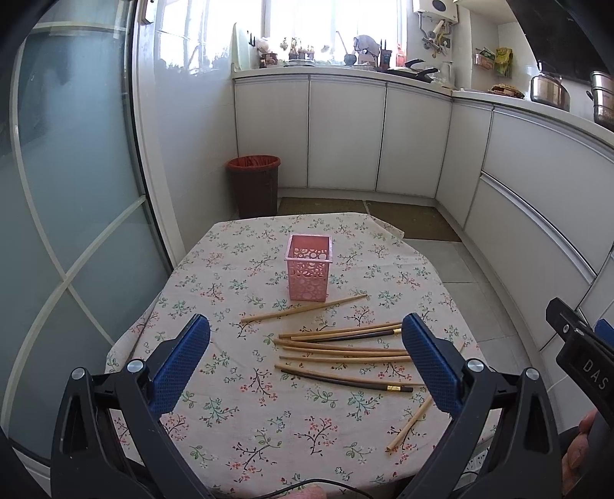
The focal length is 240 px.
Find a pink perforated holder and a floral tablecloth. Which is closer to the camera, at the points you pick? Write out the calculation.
Pink perforated holder: at (309, 267), depth ≈ 38.6 cm
Floral tablecloth: at (230, 415), depth ≈ 25.5 cm
Depths: 25.5 < 38.6
Closer: floral tablecloth
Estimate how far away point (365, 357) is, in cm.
33.7
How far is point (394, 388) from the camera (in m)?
0.287
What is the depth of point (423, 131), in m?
1.085
